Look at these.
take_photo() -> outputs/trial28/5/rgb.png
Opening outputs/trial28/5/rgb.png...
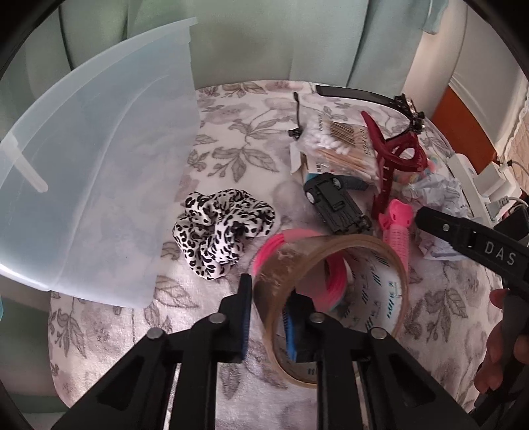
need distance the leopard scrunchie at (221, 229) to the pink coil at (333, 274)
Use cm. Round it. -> 8 centimeters
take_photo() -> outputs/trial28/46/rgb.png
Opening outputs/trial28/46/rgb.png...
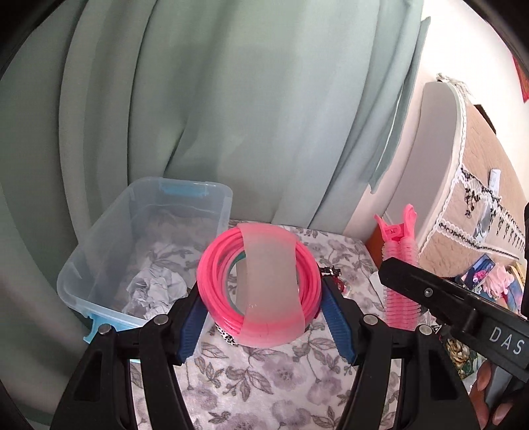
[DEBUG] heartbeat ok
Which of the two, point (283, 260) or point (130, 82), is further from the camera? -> Point (130, 82)
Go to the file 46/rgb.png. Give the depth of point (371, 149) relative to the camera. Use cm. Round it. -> 41 centimeters
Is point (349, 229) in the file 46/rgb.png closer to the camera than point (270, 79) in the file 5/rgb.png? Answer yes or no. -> No
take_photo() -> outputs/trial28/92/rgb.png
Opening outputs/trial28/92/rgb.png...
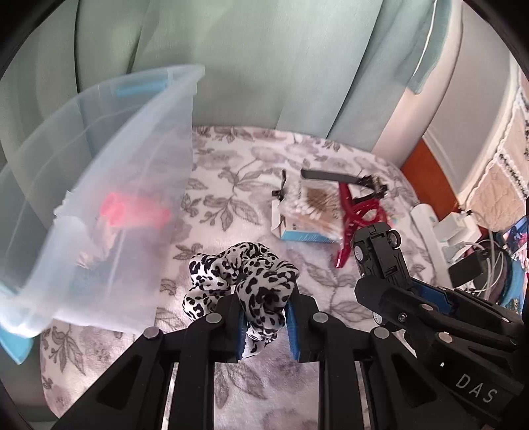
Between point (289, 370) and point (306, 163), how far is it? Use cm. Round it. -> 32 centimeters
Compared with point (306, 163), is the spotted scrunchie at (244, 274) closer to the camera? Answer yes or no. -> Yes
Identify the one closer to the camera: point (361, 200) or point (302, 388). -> Point (302, 388)
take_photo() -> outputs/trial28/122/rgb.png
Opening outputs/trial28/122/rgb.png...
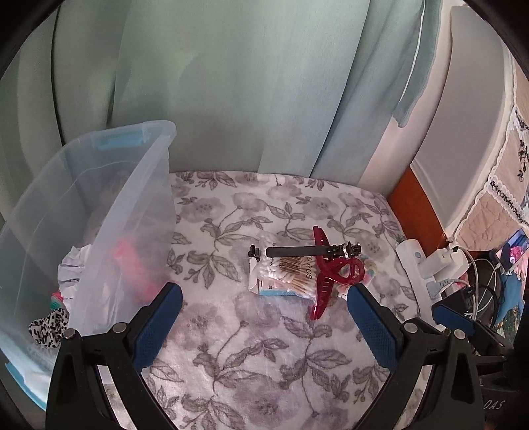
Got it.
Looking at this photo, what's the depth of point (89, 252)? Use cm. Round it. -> 9 centimeters
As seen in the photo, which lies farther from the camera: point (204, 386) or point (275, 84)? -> Point (275, 84)
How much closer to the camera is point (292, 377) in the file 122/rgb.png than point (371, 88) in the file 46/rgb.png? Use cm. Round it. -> 14 centimeters
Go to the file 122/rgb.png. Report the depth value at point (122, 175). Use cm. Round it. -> 26 centimeters
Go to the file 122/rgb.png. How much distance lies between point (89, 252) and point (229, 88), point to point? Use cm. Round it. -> 28 centimeters
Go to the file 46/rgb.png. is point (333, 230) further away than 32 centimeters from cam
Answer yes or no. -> Yes
